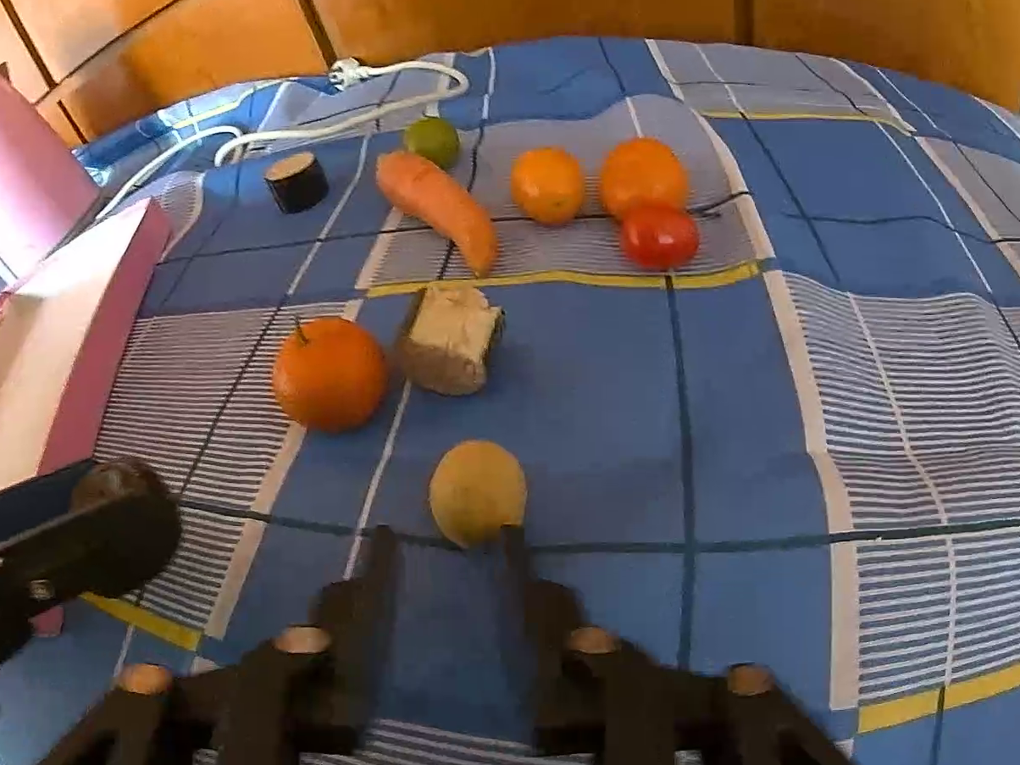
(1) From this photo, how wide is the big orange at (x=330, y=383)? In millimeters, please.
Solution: 38
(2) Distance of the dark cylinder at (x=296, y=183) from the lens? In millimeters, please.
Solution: 275
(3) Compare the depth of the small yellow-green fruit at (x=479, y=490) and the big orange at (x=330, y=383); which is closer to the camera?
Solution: small yellow-green fruit
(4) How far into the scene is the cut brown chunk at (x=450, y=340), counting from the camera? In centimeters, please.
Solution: 15.6
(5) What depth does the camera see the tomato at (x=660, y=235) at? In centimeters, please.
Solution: 17.6
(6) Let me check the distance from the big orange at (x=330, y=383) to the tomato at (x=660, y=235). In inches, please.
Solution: 5.1
